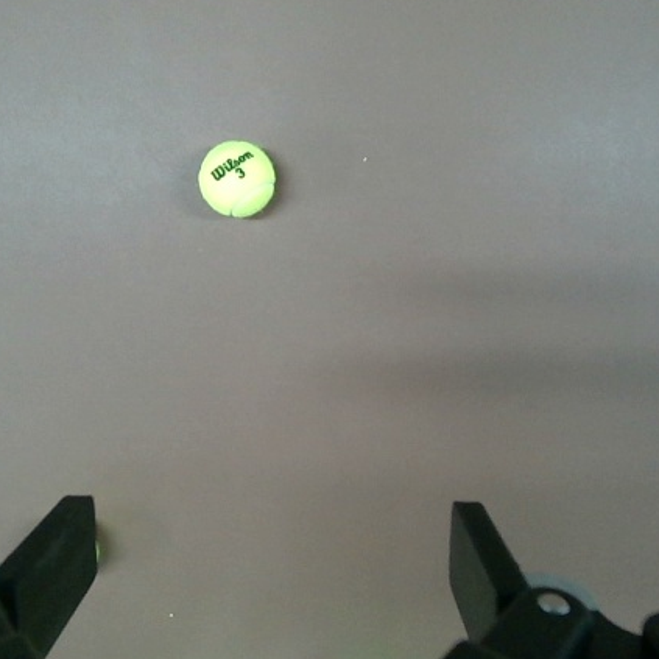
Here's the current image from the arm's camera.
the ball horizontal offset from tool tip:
5.6 cm to the left
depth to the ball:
52.6 cm
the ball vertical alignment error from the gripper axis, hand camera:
14.8 cm up
